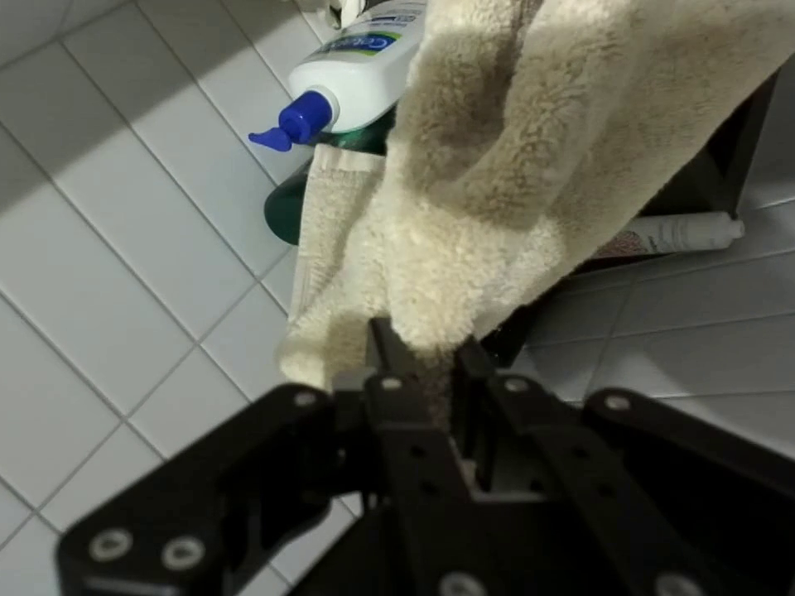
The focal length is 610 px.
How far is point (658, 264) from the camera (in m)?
0.538
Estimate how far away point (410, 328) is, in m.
0.146
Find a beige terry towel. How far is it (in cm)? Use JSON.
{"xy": [571, 93], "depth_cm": 12.6}
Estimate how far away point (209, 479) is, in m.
0.095
